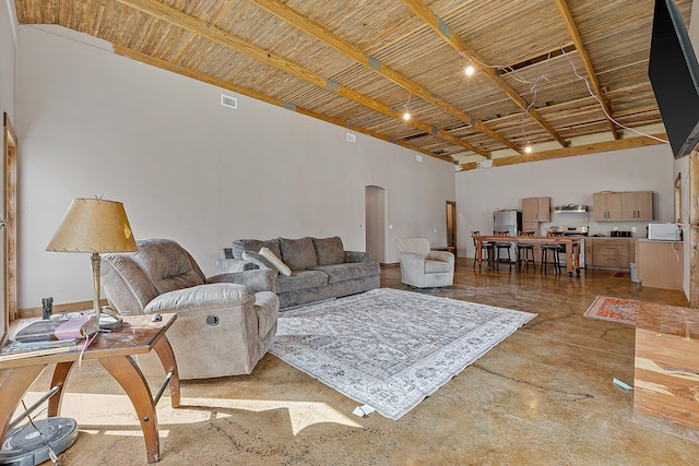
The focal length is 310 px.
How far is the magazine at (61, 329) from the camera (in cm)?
134.7
